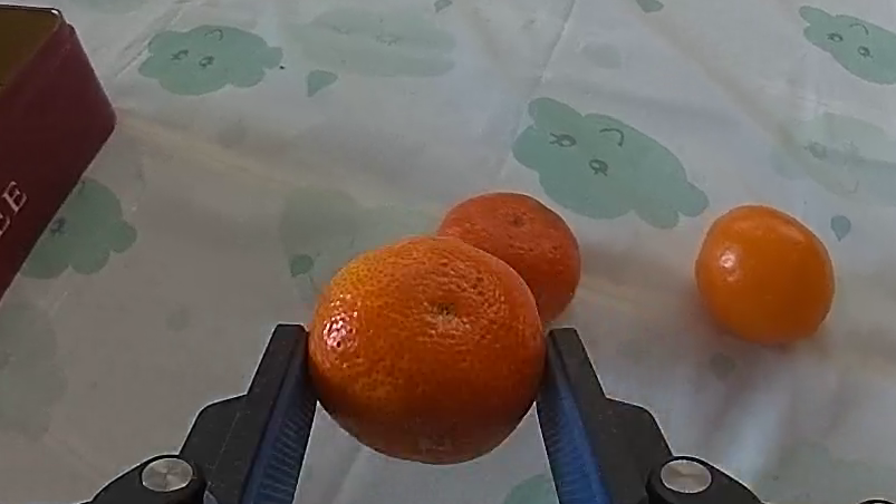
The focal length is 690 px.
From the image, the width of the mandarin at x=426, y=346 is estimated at 3.8 centimetres.
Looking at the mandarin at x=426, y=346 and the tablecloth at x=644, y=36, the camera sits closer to the mandarin.
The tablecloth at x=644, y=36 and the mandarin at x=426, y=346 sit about 20.0 centimetres from each other.
